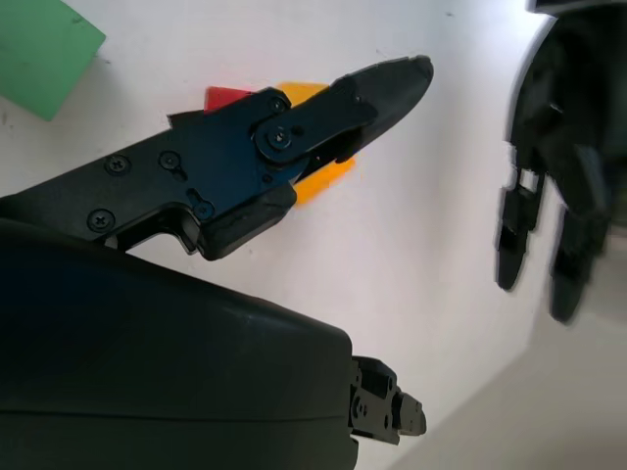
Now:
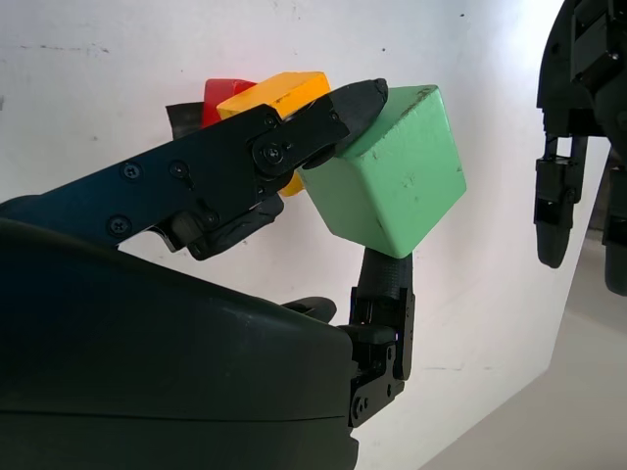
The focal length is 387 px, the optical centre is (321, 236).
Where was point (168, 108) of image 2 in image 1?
[170, 117]
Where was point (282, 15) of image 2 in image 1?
[282, 21]
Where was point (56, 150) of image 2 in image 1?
[59, 164]
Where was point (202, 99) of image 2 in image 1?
[202, 107]
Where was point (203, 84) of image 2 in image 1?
[203, 92]
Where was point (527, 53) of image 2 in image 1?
[511, 52]
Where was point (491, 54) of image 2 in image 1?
[478, 54]
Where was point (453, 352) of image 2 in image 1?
[440, 340]
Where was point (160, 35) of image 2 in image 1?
[162, 45]
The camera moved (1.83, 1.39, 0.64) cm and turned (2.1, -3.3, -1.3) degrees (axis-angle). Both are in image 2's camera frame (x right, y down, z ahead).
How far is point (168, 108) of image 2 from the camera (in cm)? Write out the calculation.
Match in image 1: (170, 117)
Lens distortion: small
Without the rotation = (170, 117) rotated by (-2.1, 3.3, 1.3) degrees = (199, 132)
Disparity in x = 199 − 168 = 31 px
Pixels from centre = 199 − 321 = -122 px
Depth = (focal length × move right − pixels from centre × move ahead) ÷ disparity = (387 × 1.83 − (-122) × 0.64) ÷ 31 = (708.21 − (-78.08)) ÷ 31 = 786.29 ÷ 31 = 25.4 cm
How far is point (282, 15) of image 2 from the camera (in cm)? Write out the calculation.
Match in image 1: (282, 21)
Lens distortion: small
Without the rotation = (282, 21) rotated by (-2.1, 3.3, 1.3) degrees = (310, 39)
Disparity in x = 310 − 282 = 28 px
Pixels from centre = 310 − 321 = -11 px
Depth = (focal length × move right − pixels from centre × move ahead) ÷ disparity = (387 × 1.83 − (-11) × 0.64) ÷ 28 = (708.21 − (-7.04)) ÷ 28 = 715.25 ÷ 28 = 25.5 cm
